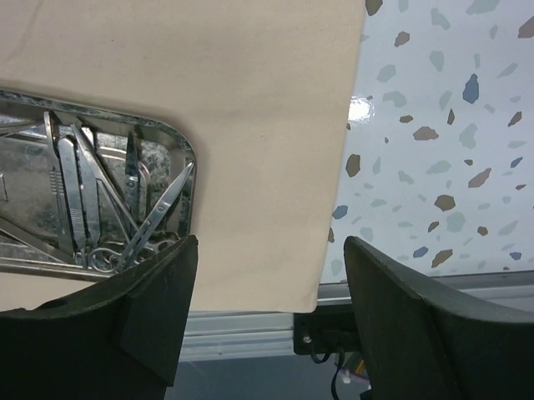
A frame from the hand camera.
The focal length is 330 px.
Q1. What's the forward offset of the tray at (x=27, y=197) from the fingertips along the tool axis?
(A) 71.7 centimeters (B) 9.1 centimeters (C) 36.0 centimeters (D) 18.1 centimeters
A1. (B) 9.1 centimeters

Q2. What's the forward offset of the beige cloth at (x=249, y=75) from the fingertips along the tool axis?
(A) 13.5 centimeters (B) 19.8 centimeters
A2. (A) 13.5 centimeters

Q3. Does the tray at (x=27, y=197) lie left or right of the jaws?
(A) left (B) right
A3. (A) left

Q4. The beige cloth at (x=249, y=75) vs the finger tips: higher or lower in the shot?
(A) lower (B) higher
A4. (B) higher

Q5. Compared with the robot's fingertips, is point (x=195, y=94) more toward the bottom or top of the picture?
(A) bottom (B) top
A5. (B) top

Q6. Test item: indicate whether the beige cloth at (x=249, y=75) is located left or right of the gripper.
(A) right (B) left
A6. (B) left

